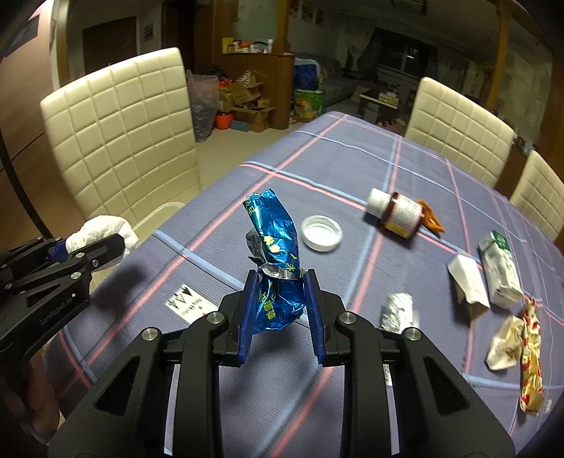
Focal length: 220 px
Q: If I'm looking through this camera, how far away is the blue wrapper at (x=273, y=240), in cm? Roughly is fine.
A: 12 centimetres
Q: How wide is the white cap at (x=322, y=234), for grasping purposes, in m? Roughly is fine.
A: 0.04 metres
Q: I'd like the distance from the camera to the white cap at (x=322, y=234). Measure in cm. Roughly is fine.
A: 22 centimetres
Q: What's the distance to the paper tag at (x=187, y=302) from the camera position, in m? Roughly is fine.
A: 0.17 metres
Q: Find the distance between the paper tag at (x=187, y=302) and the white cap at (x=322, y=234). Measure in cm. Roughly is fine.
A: 15 centimetres
